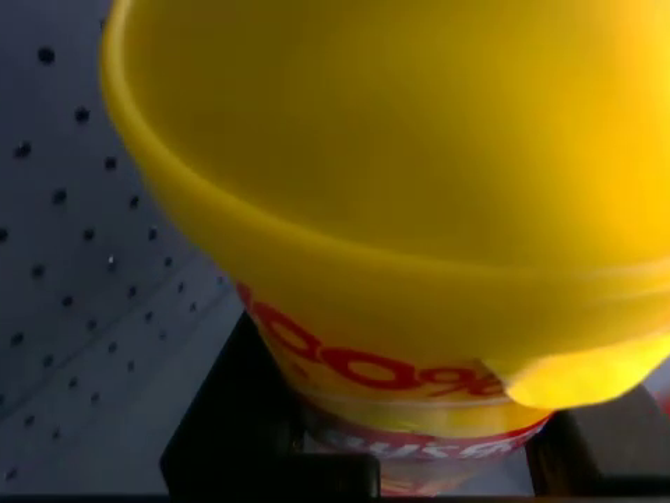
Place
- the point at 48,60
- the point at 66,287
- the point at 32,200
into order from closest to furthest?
the point at 48,60 → the point at 32,200 → the point at 66,287

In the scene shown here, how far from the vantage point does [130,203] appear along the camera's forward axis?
0.859ft

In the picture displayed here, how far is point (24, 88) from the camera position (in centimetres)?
20.4

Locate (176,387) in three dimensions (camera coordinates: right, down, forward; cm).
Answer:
(-9.7, 8.5, 29.1)

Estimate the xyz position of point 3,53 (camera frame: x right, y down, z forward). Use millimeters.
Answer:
(-131, -78, 193)

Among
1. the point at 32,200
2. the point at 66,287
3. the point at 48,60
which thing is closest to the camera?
the point at 48,60

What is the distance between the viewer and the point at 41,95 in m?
0.21

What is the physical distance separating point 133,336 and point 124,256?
2.07 inches

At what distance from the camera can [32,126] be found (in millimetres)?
213

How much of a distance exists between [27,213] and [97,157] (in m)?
0.04

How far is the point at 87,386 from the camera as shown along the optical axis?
0.28 m

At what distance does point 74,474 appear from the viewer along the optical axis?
0.27 meters

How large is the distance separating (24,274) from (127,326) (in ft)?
0.22

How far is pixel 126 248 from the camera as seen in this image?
0.895 feet

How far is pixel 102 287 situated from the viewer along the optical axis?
0.896 ft

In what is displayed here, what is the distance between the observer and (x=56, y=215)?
238 millimetres

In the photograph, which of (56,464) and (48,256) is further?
(56,464)

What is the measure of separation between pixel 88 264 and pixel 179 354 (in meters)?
0.08

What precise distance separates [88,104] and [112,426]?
0.597 ft

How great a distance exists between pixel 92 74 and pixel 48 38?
0.03 meters

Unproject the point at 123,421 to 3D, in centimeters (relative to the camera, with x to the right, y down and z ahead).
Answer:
(-12.5, 10.2, 28.1)

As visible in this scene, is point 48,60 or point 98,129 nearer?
point 48,60

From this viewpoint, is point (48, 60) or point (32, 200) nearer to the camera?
point (48, 60)
